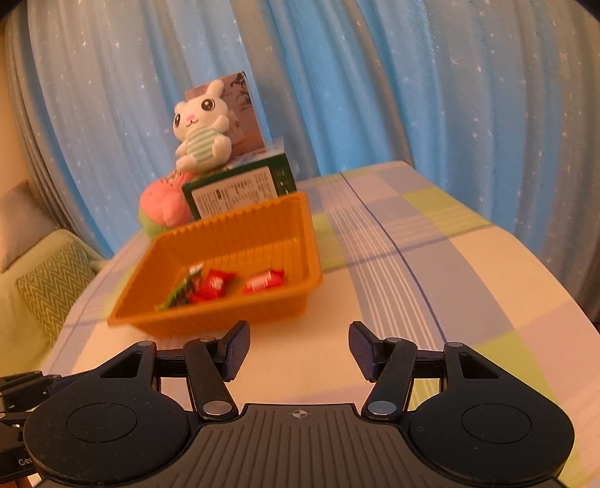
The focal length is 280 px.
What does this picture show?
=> A black gripper faces a table holding an orange basket with a few small wrapped items, next to some plush toys and boxes.
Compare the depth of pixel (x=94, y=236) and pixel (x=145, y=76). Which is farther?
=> pixel (x=94, y=236)
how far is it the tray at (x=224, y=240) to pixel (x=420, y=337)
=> 32.9 cm
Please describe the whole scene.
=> A table with a pastel cloth stands in front of blue and grey curtains, with an orange plastic basket on it holding a few small packets. Behind the basket are a white plush animal, a pink and green plush toy and a couple of boxes. A sofa with cushions is off to the left, and the black gripper is at the bottom of the view.
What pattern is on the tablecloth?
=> It has a checked plaid pattern.
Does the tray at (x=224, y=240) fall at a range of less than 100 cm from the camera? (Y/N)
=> Y
